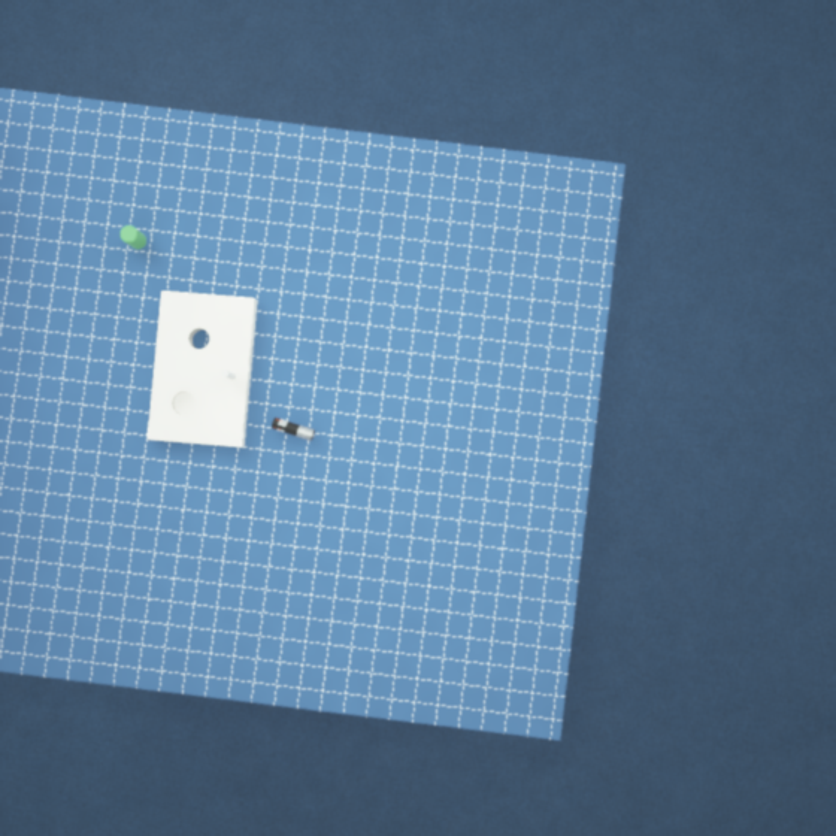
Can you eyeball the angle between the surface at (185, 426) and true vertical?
90 degrees
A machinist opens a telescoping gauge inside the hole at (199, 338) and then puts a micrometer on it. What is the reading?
26 millimeters
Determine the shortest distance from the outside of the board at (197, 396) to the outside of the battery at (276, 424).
32 millimeters
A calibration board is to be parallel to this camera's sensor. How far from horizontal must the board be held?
2 degrees
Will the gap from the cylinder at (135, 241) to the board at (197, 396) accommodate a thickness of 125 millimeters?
no
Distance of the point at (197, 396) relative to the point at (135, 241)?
197 millimeters
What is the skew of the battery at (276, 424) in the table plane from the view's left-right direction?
18 degrees
